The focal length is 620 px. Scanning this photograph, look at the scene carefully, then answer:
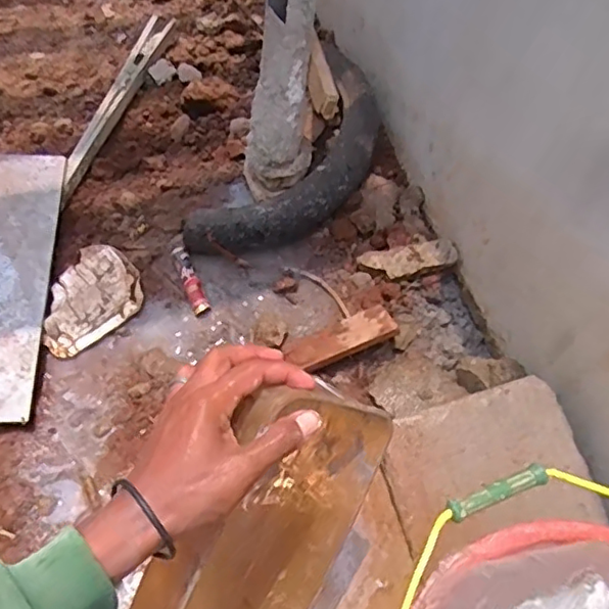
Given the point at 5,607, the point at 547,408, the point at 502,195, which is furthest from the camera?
the point at 502,195

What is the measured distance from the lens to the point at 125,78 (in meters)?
1.054

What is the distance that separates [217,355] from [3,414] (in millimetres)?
417

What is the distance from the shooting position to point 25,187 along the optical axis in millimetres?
898

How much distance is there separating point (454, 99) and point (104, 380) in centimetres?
56.5

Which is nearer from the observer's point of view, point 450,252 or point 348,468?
point 348,468

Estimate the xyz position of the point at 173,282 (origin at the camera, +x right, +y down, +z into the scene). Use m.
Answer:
(-0.186, -0.031, 0.875)

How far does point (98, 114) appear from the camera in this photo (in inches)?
39.75

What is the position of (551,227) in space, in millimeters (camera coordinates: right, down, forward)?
(265, -83, 664)

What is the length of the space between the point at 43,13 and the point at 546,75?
100.3 centimetres

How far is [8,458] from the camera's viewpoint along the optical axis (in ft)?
2.323

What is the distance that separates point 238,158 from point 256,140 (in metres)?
0.125

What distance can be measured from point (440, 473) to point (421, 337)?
0.232 m

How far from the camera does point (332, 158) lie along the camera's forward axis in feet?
3.014

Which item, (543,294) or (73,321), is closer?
(543,294)

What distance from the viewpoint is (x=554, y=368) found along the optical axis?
702mm

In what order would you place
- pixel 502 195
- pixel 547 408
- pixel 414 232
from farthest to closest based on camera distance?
pixel 414 232, pixel 502 195, pixel 547 408

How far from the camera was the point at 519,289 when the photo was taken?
751mm

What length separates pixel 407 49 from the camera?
0.921 meters

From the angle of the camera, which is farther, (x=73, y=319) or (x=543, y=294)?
(x=73, y=319)

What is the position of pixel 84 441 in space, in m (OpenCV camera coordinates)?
(-0.260, 0.162, 0.731)

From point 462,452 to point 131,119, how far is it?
0.762m

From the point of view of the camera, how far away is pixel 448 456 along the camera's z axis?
25.03 inches
